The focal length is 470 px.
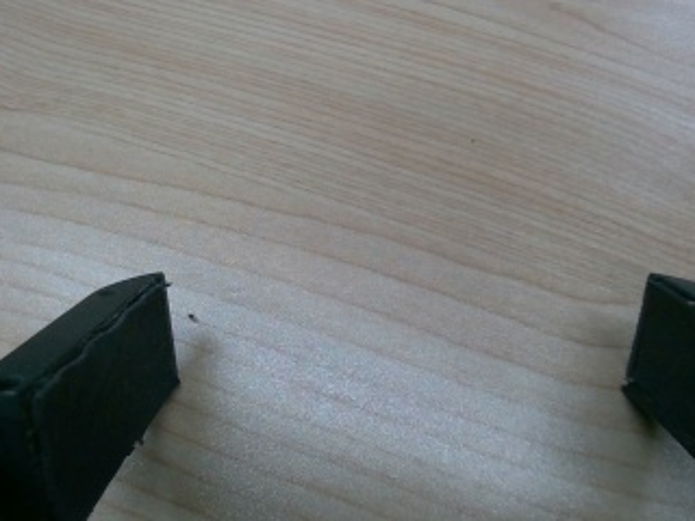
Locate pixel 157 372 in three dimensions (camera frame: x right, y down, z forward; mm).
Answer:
(-31, 19, 79)

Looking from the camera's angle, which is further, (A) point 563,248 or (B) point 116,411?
(A) point 563,248

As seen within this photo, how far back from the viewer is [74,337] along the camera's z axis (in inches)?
2.45

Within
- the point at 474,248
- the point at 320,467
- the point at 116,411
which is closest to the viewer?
the point at 116,411

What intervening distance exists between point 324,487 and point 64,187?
9.4 centimetres

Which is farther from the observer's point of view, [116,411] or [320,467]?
[320,467]

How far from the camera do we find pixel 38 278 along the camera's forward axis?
0.107 m

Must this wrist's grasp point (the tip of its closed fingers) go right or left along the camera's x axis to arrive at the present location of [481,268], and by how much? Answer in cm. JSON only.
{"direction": "right", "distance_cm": 1.9}

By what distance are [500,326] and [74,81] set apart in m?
0.132

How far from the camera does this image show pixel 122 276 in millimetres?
109

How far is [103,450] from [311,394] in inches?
1.58

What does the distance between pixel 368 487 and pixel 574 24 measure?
14.8 centimetres

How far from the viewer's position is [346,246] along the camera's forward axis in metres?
0.111

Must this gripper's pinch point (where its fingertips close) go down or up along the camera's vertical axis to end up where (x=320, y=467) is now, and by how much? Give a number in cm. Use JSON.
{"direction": "down", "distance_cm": 3.3}

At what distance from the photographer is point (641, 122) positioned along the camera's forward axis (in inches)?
5.08

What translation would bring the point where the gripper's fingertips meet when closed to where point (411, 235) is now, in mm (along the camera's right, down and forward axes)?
(3, -12, 0)

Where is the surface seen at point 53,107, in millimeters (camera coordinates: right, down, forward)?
(-80, -42, 130)

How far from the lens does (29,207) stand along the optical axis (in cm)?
11.5

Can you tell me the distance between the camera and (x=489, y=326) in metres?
0.104

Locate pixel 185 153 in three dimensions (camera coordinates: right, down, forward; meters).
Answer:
(-0.041, -0.028, 0.122)

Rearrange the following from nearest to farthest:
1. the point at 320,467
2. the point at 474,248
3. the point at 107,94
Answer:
the point at 320,467
the point at 474,248
the point at 107,94

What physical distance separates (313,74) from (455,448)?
0.104 meters

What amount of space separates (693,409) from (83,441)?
0.089 metres

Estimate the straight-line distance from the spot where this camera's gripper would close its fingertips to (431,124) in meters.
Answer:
0.048

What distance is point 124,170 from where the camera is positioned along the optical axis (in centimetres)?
12.0

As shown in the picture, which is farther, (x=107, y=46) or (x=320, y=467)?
(x=107, y=46)

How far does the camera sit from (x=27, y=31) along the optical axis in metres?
0.144
